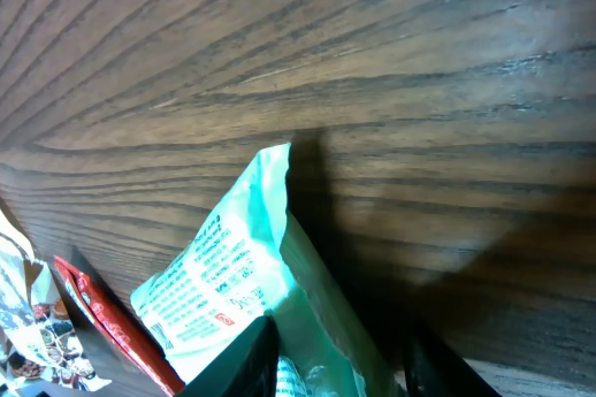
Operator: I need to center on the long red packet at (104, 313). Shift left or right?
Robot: left
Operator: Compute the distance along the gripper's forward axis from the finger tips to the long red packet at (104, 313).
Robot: 8.9 centimeters
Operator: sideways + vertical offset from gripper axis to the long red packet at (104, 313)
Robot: 13.5 centimeters left, then 7.2 centimeters down
